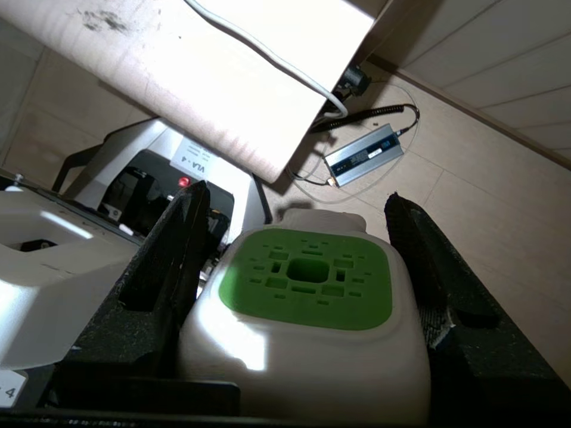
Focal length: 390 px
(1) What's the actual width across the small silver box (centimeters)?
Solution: ~9.9cm
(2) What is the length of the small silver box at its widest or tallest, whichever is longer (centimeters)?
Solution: ~21.3cm
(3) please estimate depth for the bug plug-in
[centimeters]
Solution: ~8.3cm
